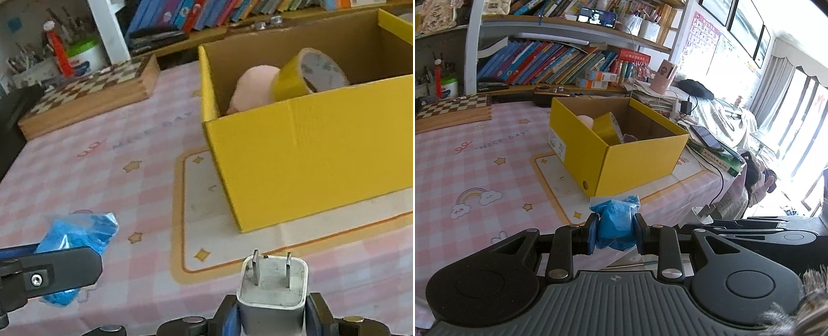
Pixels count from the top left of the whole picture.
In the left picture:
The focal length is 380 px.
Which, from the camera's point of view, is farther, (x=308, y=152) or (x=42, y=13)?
(x=42, y=13)

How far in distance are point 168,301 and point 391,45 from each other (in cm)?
38.9

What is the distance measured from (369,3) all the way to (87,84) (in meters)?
0.622

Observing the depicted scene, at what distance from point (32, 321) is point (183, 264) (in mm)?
170

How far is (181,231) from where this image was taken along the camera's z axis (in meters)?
0.368

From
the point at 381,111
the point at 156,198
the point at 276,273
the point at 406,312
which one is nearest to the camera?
the point at 276,273

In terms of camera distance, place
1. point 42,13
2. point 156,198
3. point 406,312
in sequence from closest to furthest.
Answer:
point 406,312
point 156,198
point 42,13

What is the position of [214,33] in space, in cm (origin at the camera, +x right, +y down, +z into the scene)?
(1.0, -29.6, 79.8)

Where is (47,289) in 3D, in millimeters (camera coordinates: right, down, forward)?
(-67, 47, 140)

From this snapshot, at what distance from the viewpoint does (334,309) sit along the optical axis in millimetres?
302

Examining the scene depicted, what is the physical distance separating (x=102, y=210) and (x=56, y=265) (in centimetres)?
30.1

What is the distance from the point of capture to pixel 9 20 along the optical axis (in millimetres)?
1004

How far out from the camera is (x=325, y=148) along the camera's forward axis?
0.290m

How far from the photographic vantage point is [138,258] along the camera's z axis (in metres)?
0.356

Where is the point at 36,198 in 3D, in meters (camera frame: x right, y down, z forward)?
(-0.256, 0.039, 0.523)

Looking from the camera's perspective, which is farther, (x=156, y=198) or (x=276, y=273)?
(x=156, y=198)

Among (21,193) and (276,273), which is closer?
(276,273)

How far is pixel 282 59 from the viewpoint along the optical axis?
1.505 feet

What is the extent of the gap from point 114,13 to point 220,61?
0.432m

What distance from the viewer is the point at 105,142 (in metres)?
0.594

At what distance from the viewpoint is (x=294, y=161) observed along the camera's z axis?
0.296 meters

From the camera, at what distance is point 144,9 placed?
816 mm

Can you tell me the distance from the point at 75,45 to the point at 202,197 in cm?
68.8
